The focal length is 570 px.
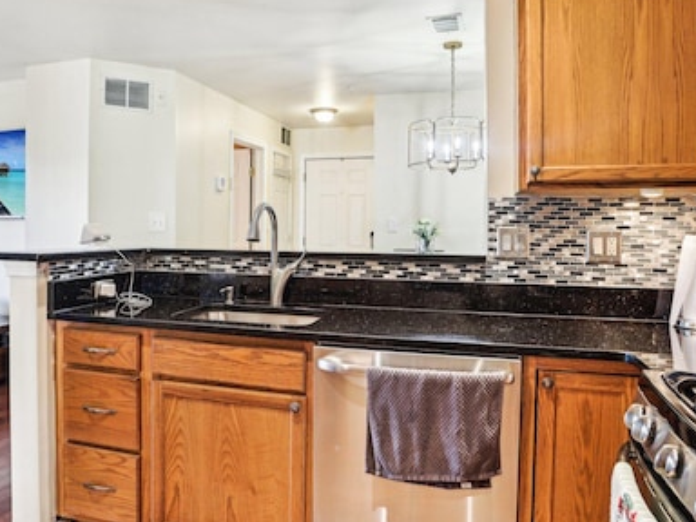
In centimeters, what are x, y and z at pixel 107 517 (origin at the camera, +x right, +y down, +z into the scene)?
(-89, 95, 205)

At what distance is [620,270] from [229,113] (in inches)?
149

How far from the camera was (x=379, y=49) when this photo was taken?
3874 millimetres

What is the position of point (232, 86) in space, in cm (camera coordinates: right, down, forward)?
(-97, -146, 469)

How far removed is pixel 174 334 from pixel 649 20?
5.95 feet

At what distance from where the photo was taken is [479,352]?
1.74m

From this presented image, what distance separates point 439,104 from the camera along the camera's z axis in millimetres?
5167

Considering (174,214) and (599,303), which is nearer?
(599,303)

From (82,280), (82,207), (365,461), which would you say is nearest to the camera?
(365,461)

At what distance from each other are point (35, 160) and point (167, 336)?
9.24ft

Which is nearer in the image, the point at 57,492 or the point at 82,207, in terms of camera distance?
the point at 57,492

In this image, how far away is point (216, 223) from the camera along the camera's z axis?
4.83 m

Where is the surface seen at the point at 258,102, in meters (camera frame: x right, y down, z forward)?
(-0.86, -1.51, 5.35)

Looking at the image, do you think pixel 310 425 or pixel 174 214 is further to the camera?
pixel 174 214

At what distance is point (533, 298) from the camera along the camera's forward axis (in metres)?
2.29

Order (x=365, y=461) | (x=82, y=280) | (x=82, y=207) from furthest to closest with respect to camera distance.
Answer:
1. (x=82, y=207)
2. (x=82, y=280)
3. (x=365, y=461)

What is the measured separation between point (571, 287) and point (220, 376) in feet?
4.40

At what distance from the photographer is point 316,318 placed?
2.22 m

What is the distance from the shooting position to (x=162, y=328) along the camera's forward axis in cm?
194

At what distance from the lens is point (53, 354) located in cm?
206

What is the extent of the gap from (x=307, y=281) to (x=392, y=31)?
1.89 metres

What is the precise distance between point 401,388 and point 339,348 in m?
0.22

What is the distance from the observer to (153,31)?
332 cm
